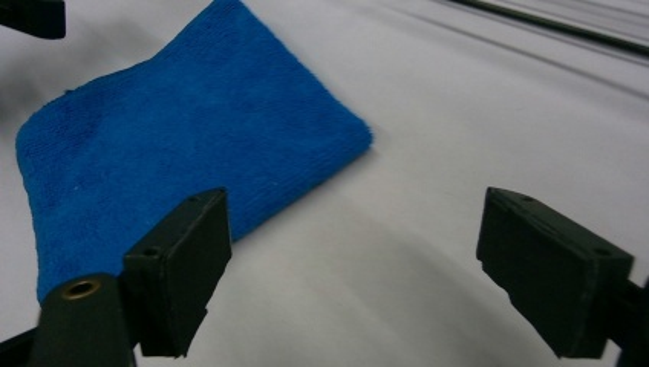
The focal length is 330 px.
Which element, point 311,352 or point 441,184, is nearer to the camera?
point 311,352

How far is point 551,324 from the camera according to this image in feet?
0.228

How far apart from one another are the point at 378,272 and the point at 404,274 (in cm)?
1.0

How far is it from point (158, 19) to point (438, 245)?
29.4 centimetres

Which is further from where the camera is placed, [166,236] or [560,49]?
[560,49]

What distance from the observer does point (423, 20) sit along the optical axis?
21.2cm

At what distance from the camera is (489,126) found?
16.0 cm

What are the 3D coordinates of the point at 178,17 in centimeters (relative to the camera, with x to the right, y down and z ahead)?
(-12.3, -14.0, 27.9)

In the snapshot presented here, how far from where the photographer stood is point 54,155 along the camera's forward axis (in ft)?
0.651

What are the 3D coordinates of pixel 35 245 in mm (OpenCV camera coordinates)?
(-149, 32, 171)

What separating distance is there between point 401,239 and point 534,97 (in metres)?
0.101

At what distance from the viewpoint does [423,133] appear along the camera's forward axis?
16.5 centimetres

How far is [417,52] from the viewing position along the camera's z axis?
0.197 meters

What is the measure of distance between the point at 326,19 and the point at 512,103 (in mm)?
138

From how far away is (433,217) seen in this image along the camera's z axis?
0.140 m

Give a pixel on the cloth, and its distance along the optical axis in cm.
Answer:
[176,144], 18.5 cm

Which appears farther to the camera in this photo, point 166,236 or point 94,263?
point 94,263

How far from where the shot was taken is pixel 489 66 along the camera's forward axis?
0.590 feet
